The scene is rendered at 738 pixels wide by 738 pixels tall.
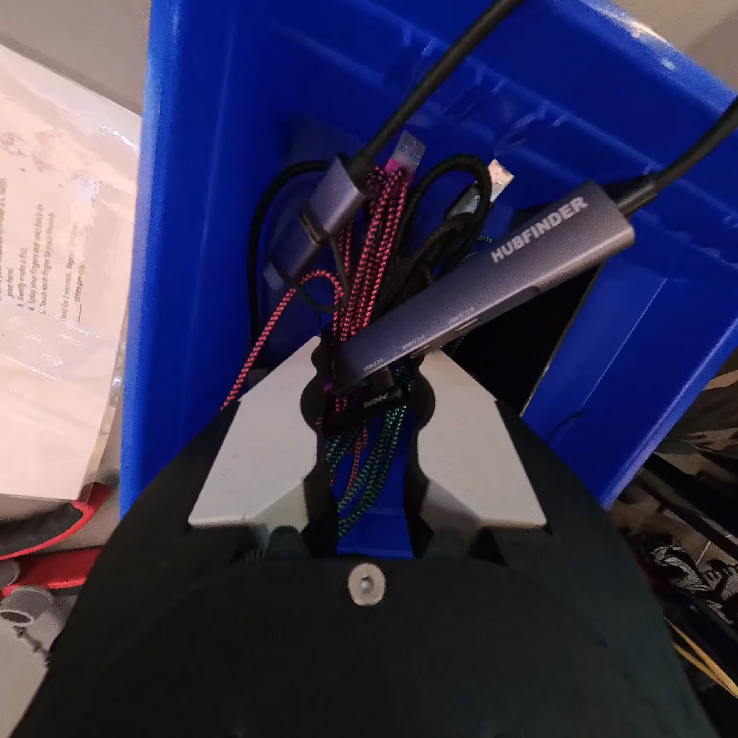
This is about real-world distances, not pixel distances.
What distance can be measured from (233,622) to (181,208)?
0.09 m

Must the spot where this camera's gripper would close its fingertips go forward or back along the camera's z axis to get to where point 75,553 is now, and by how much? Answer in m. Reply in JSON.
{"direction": "forward", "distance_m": 0.090}

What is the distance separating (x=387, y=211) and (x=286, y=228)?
0.04 m

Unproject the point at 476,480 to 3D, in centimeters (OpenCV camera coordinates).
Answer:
(2.4, 2.5, 7.0)

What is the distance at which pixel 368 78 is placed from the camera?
0.11m

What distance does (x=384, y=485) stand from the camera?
22.4 centimetres

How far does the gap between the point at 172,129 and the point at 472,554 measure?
0.373 ft

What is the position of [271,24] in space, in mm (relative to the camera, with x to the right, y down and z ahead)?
(-30, -106, 95)

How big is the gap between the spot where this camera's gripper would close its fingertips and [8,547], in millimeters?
282

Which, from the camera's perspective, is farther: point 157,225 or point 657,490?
point 657,490

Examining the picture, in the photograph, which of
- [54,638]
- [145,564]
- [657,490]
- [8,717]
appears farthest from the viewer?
[657,490]

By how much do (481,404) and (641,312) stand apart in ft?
0.70

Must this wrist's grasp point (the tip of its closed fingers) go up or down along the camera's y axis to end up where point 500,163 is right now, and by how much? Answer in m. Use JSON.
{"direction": "up", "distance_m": 0.072}

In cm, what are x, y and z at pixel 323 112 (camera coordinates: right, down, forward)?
(-2.0, -11.2, 13.4)

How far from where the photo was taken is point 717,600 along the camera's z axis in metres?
1.54

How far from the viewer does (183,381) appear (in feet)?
0.35

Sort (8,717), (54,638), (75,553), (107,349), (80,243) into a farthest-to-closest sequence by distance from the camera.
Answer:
(8,717) > (54,638) > (75,553) > (107,349) > (80,243)

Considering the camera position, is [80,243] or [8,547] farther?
[8,547]

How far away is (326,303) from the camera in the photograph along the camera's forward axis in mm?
176

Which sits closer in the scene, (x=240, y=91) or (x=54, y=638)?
(x=240, y=91)

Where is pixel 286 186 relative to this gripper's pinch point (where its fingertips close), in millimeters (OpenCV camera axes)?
(-41, -75, 2)

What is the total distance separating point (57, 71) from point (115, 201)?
0.156ft

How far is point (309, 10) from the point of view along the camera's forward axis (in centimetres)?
8.7

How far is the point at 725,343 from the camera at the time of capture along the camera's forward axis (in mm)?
183

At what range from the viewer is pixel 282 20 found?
93mm

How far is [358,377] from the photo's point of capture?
119 millimetres

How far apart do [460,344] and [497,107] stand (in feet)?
0.36
